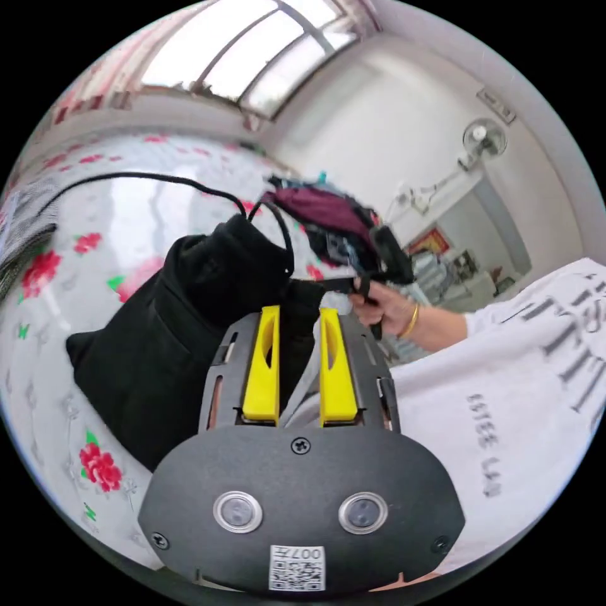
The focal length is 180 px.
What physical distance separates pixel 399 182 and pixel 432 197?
1.101 ft

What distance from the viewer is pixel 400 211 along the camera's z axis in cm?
138.5

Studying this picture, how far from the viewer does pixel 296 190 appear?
0.845 metres

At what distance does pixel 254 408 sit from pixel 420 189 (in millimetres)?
1907

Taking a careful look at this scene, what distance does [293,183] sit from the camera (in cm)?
90.4

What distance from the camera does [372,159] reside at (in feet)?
3.995

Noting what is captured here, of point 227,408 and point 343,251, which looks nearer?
point 227,408

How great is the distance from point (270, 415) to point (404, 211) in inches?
73.60

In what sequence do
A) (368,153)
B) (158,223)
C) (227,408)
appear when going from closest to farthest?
(227,408) → (158,223) → (368,153)

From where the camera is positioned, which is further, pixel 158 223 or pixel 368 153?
pixel 368 153

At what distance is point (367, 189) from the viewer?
140.0cm

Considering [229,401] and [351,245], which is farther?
[351,245]

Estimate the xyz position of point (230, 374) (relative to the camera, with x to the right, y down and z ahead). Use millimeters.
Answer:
(-33, 30, 73)

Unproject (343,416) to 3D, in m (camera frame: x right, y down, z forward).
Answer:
(0.015, 0.043, 0.061)

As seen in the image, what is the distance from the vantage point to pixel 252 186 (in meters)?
0.784

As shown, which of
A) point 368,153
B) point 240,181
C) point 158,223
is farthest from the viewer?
point 368,153

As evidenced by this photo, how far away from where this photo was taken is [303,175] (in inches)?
61.44

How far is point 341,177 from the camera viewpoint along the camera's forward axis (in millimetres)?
1435

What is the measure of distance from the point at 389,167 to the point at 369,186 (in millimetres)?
274

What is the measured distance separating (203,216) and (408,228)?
1.706 m

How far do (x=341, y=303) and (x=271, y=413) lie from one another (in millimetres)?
535

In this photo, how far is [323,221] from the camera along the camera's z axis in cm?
80.8

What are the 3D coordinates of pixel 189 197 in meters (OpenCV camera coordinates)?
(-0.385, -0.366, 0.448)
